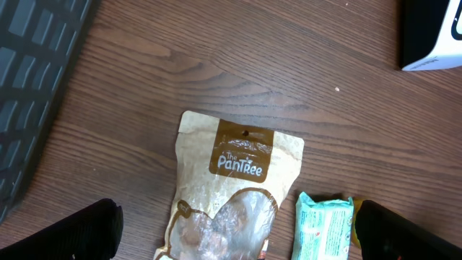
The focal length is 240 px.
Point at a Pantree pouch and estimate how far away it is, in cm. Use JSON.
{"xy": [240, 159], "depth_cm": 27.0}
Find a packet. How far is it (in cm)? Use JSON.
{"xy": [325, 217], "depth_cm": 28.9}
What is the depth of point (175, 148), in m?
0.289
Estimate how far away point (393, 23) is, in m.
0.316
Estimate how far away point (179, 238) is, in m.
0.270
